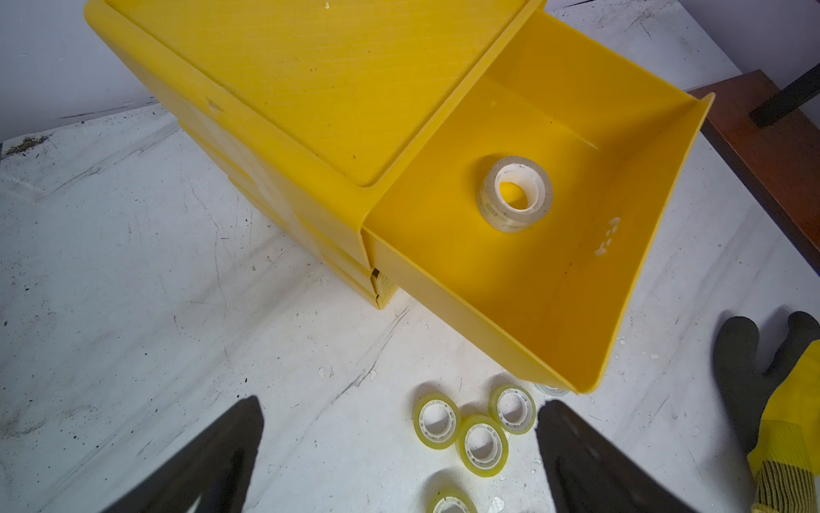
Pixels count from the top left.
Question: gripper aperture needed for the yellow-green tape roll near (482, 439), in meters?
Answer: 0.049

